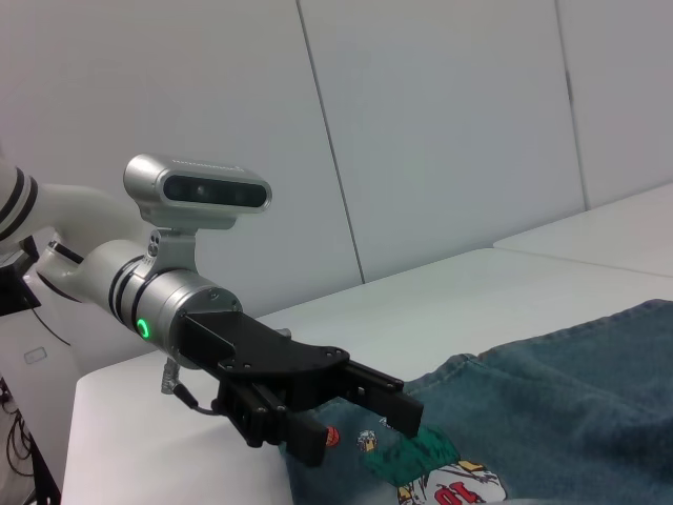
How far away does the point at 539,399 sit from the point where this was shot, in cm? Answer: 41.0 centimeters
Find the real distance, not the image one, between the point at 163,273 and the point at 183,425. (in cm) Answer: 18.6 centimeters
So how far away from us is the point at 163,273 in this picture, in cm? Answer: 43.8 centimeters
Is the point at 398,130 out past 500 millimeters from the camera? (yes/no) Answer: yes
